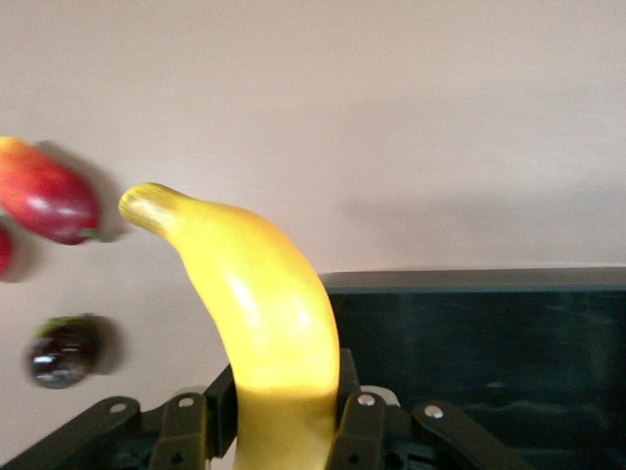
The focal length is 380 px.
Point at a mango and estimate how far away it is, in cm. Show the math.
Location: (49, 196)
Edge pixels: (23, 226), (61, 162)
Apparent span = √((61 − 23)² + (226 − 162)²) = 74 px
Real span ≈ 6.3 cm
Depth = focal length × real span / apparent span = 380 × 6.3 / 74 = 32.4 cm
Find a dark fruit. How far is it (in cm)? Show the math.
Location: (64, 352)
Edge pixels: (60, 318), (71, 386)
Apparent span = √((71 − 60)² + (386 − 318)²) = 69 px
Real span ≈ 6.4 cm
Depth = focal length × real span / apparent span = 380 × 6.4 / 69 = 35.2 cm
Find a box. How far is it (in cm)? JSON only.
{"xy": [488, 334], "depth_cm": 33.2}
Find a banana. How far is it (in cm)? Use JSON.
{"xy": [260, 305], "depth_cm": 12.0}
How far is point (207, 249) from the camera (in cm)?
12.7
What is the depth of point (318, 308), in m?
0.127
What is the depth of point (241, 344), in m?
0.124
